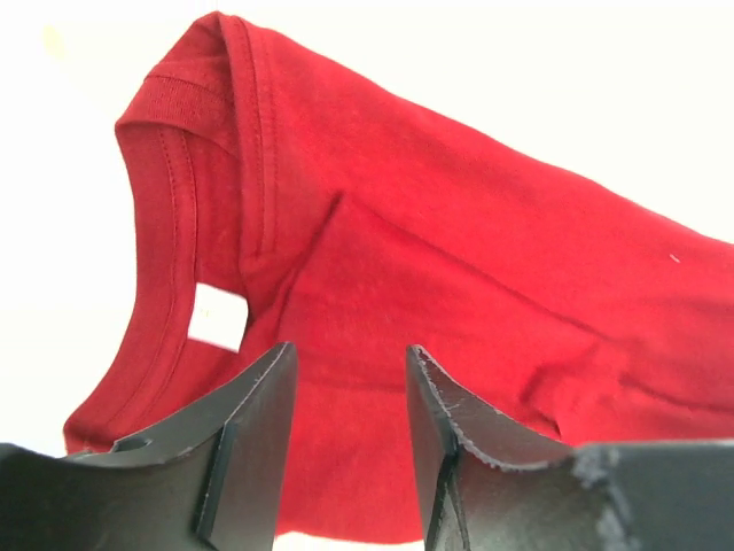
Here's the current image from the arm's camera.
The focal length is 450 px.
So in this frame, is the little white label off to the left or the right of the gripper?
left
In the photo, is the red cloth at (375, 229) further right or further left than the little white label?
right
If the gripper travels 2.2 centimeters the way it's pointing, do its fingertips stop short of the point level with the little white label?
yep
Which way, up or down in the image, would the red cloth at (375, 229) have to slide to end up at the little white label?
down
